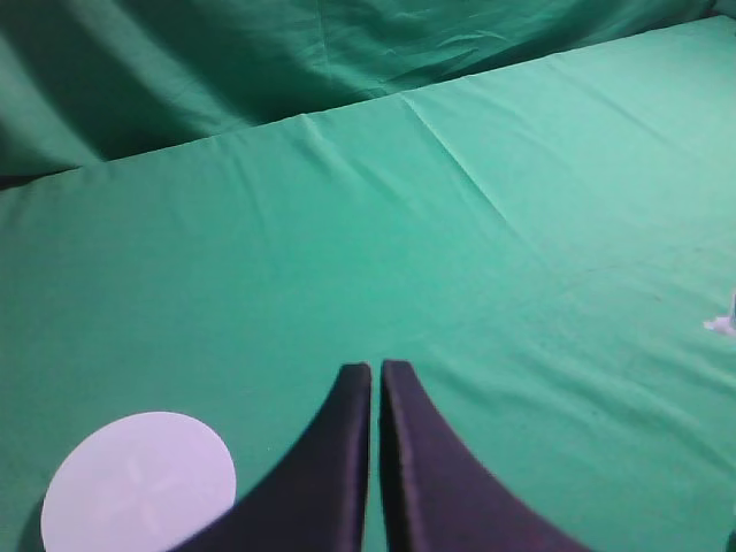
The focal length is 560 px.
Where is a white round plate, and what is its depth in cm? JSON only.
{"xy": [150, 480], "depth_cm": 38.3}
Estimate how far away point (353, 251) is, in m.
0.54
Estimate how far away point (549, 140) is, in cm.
65.0
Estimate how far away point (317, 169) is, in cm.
63.3
